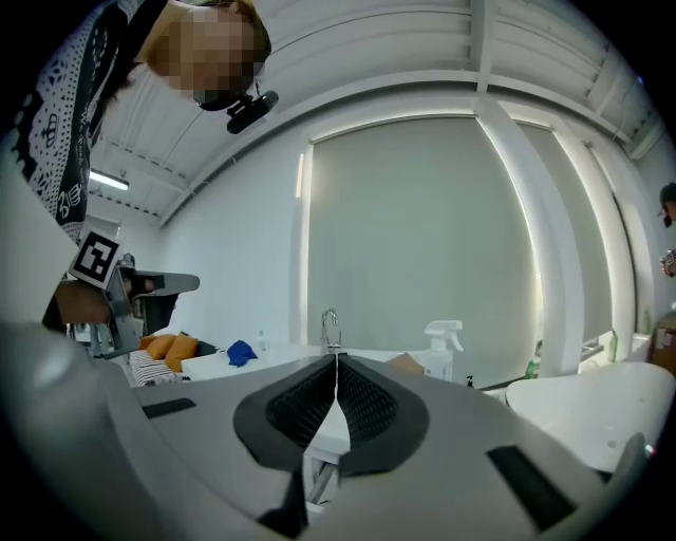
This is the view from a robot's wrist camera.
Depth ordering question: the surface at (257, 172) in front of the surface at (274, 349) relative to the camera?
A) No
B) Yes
A

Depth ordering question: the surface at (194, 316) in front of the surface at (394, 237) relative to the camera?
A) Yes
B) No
B

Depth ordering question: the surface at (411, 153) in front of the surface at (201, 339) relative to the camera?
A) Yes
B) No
A

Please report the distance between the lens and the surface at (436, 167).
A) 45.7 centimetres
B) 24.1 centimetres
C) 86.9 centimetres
C

